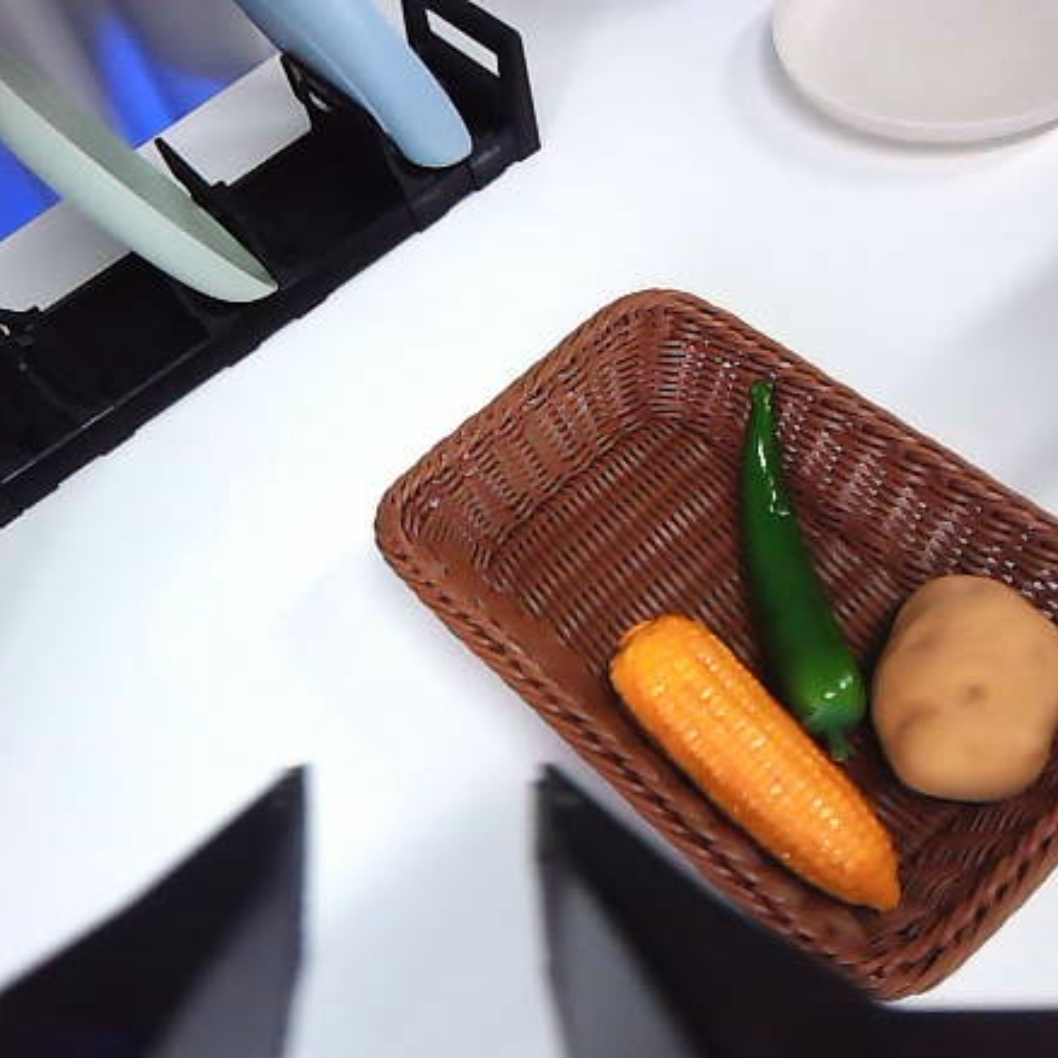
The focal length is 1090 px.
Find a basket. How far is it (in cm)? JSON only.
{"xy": [464, 522], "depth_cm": 52.8}
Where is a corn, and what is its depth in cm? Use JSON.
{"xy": [752, 754], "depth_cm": 41.0}
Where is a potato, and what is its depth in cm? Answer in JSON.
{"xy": [969, 687], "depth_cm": 39.3}
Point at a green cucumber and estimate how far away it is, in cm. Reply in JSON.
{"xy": [793, 583], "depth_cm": 46.1}
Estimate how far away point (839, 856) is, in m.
0.395
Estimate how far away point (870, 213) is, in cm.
60.3
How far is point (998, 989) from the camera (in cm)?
40.5
